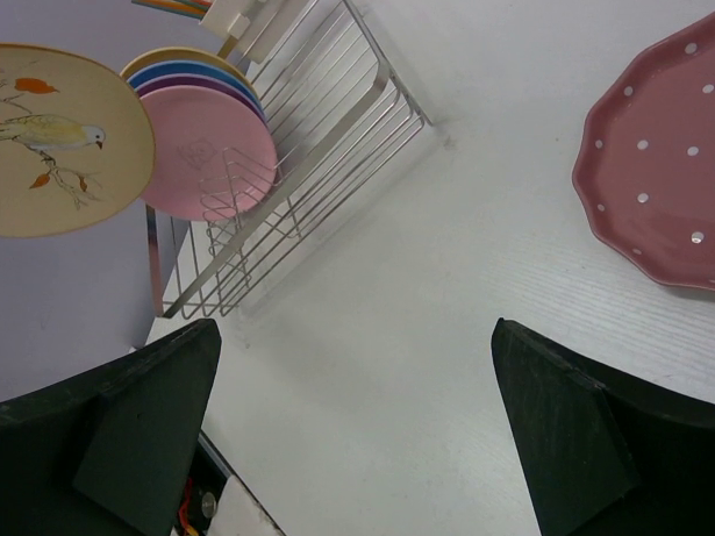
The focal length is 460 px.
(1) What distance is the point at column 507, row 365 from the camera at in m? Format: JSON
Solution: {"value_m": 0.133}
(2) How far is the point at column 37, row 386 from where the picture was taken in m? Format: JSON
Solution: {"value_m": 0.743}
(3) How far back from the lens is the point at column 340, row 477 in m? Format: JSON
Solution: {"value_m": 0.447}
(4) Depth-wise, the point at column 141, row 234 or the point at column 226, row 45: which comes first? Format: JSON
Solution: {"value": "point at column 226, row 45"}
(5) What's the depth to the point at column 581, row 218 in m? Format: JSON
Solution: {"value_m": 0.351}
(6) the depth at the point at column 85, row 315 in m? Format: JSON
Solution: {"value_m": 0.759}
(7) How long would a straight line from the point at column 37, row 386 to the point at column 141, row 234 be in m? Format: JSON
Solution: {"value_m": 0.300}
